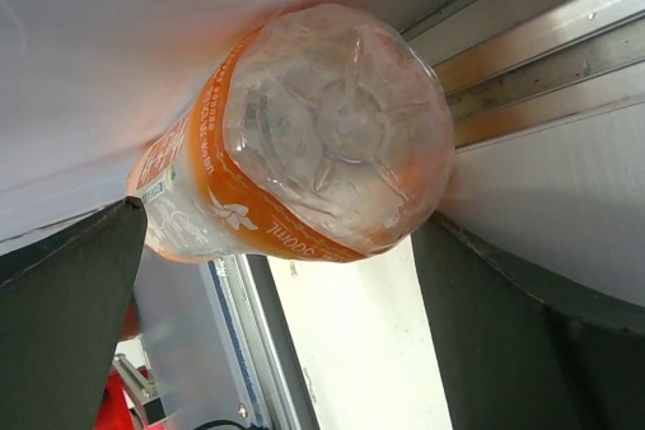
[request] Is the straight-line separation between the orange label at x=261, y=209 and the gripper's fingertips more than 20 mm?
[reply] Yes
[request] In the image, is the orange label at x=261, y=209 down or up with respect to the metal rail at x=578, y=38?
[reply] down
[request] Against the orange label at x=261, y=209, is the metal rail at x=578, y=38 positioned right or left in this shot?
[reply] right
